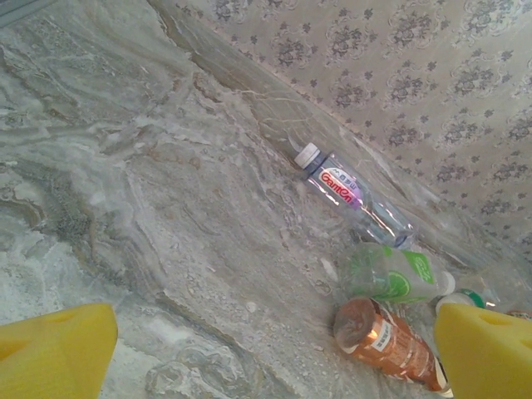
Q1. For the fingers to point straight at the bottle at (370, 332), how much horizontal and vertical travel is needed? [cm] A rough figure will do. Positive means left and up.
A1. -9, -17

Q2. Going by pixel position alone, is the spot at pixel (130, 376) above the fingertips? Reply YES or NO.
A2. NO

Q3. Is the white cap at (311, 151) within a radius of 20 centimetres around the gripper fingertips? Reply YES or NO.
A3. NO

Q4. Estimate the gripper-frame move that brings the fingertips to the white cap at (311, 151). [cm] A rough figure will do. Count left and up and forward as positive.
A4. -5, -5, 32

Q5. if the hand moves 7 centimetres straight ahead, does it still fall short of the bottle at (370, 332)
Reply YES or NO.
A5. YES

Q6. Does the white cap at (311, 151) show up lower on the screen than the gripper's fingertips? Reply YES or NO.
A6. NO

